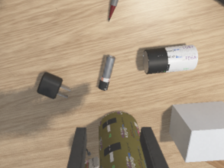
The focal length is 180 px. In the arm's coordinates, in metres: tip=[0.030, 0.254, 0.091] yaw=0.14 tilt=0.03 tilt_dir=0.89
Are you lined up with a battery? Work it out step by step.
Battery: pixel (106, 72)
Where the gripper would land: (105, 77)
Gap right in the picture ≈ 0.001 m
Gap up in the picture ≈ 0.007 m
Picture right, in the arm's axes = (cos(yaw), sin(yaw)) = (cos(0.14), sin(0.14)) = (0.990, 0.140)
Picture up, in the arm's axes = (-sin(yaw), cos(yaw)) = (-0.140, 0.990)
Move = gap right * picture right + gap up * picture up = 0.001 * (0.990, 0.140) + 0.007 * (-0.140, 0.990) = (0.000, 0.007) m
Target = tip + move = (0.030, 0.254) + (0.000, 0.007) = (0.030, 0.261) m
Length of the move = sqrt(0.000^2 + 0.007^2) = 0.007 m
Lined up (within 0.02 m)? 0.007 < 0.02, so yes
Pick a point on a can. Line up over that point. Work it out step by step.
Can: pixel (122, 163)
Where the gripper would land: (105, 77)
Gap right in the picture ≈ 0.014 m
Gap up in the picture ≈ -0.065 m
Picture right, in the arm's axes = (cos(yaw), sin(yaw)) = (cos(0.14), sin(0.14)) = (0.990, 0.140)
Picture up, in the arm's axes = (-sin(yaw), cos(yaw)) = (-0.140, 0.990)
Move = gap right * picture right + gap up * picture up = 0.014 * (0.990, 0.140) + (-0.065) * (-0.140, 0.990) = (0.023, -0.062) m
Target = tip + move = (0.030, 0.254) + (0.023, -0.062) = (0.053, 0.192) m
Length of the move = sqrt(0.023^2 + (-0.062)^2) = 0.066 m
Lined up before moving (within 0.02 m)? 0.066 >= 0.02, so no
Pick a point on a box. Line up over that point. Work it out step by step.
Box: pixel (209, 131)
Where the gripper would land: (105, 77)
Gap right in the picture ≈ 0.131 m
Gap up in the picture ≈ -0.057 m
Picture right, in the arm's axes = (cos(yaw), sin(yaw)) = (cos(0.14), sin(0.14)) = (0.990, 0.140)
Picture up, in the arm's axes = (-sin(yaw), cos(yaw)) = (-0.140, 0.990)
Move = gap right * picture right + gap up * picture up = 0.131 * (0.990, 0.140) + (-0.057) * (-0.140, 0.990) = (0.138, -0.038) m
Target = tip + move = (0.030, 0.254) + (0.138, -0.038) = (0.168, 0.216) m
Length of the move = sqrt(0.138^2 + (-0.038)^2) = 0.143 m
Lined up before moving (within 0.02 m)? 0.143 >= 0.02, so no
